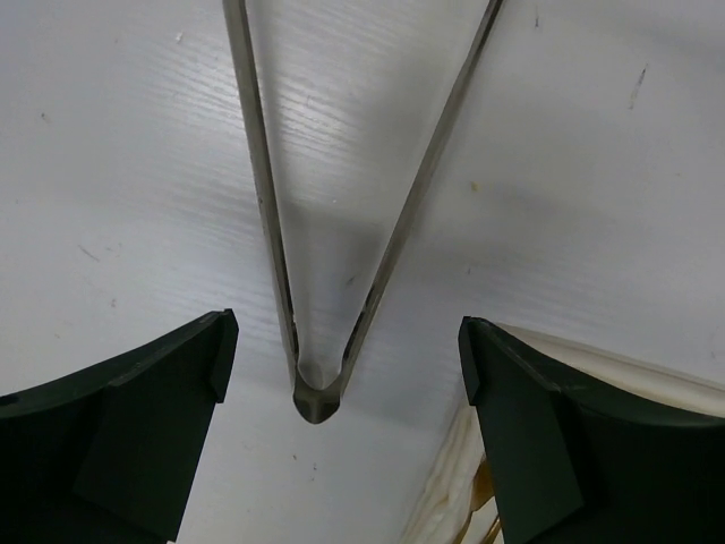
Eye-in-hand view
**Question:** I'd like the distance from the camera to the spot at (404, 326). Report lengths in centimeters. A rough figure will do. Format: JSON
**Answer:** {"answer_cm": 20}

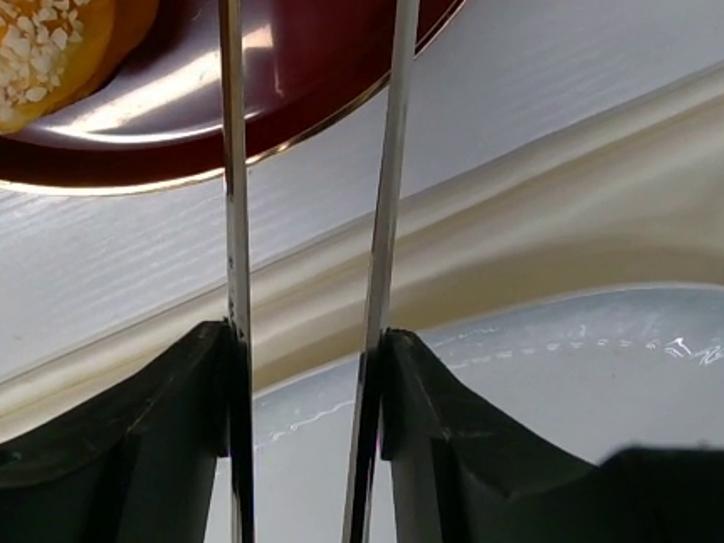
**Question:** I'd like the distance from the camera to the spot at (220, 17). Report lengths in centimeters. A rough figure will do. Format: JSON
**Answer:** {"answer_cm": 22}

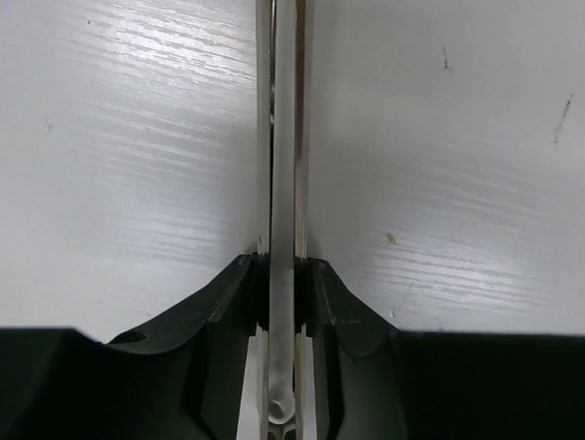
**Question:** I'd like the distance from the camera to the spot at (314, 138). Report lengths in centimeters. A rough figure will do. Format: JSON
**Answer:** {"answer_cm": 13}

